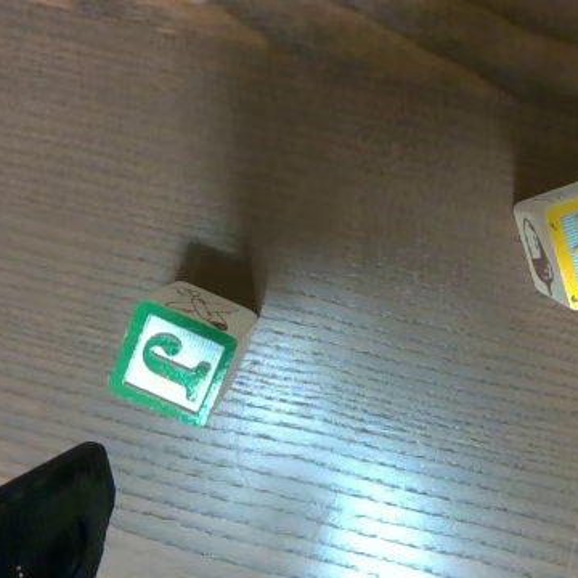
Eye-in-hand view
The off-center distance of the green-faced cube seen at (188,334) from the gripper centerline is 4.6 cm left.
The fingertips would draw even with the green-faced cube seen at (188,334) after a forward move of 5.3 cm.
